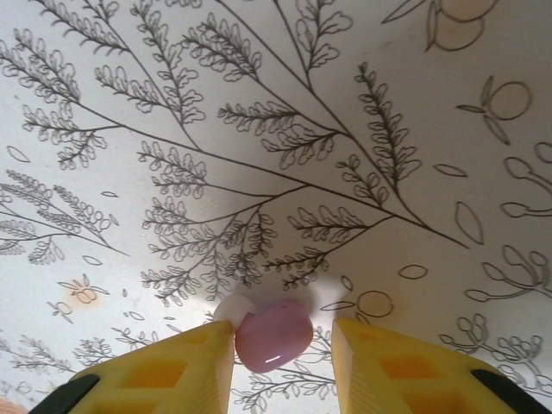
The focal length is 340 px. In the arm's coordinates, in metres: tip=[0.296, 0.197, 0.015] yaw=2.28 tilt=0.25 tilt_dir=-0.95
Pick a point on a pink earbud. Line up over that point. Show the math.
Pink earbud: at (272, 336)
Going straight down, the gripper lands at: (282, 335)
Offset right in the image ≈ -0.002 m
Offset up in the image ≈ 0.002 m
Image right, in the arm's axes = (cos(yaw), sin(yaw)) = (cos(2.28), sin(2.28)) = (-0.651, 0.759)
Image up, in the arm's axes = (-sin(yaw), cos(yaw)) = (-0.759, -0.651)
Move = offset right × image right + offset up × image up = -0.002 × (-0.651, 0.759) + 0.002 × (-0.759, -0.651) = (0.000, -0.003) m
Goal = tip + move = (0.296, 0.197) + (0.000, -0.003) = (0.296, 0.194) m
Distance to move = √(0.000² + (-0.003)²) = 0.003 m
Lined up before moving (within 0.02 m)? 0.003 < 0.02, so yes
